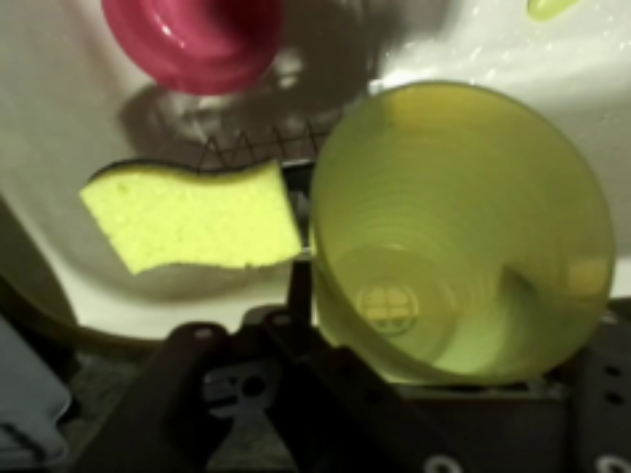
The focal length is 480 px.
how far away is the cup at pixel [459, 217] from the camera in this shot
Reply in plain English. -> Its depth is about 17.1 cm.
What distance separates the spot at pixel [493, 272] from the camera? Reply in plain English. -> Around 16.6 cm.
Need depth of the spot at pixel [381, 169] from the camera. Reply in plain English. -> That's 16.3 cm.
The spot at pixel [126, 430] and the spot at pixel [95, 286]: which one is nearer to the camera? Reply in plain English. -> It's the spot at pixel [126, 430].
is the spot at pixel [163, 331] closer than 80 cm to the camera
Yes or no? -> Yes.
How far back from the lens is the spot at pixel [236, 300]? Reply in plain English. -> Its depth is about 31.4 cm.
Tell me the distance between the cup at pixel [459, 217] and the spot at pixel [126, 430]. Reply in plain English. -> My estimate is 12.8 cm.
